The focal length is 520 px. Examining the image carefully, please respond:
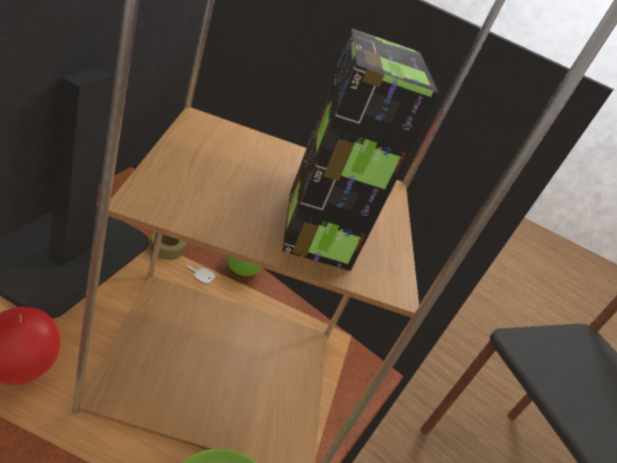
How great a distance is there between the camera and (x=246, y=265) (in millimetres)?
799

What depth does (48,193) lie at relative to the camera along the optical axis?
2.116 feet

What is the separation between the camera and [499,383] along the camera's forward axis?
1.980m

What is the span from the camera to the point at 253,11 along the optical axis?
109.0cm

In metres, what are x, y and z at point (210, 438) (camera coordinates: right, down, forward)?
(-0.111, 0.234, 0.595)

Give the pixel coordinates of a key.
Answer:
[202, 275]

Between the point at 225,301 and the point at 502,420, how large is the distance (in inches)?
56.45

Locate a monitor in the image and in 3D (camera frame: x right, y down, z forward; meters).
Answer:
[14, 87], at (-0.294, -0.144, 0.511)

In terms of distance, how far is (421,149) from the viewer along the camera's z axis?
0.601 metres

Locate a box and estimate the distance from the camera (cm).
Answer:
[357,149], 39.0 cm

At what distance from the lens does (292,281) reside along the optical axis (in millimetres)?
1297

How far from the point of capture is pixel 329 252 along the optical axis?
44.8 cm

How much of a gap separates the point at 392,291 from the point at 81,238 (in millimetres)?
470

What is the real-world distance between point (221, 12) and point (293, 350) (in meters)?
0.780

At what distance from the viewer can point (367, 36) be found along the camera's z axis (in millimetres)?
425

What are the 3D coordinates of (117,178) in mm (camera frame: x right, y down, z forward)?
(-341, -95, 921)

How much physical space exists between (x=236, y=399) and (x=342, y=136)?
397 mm
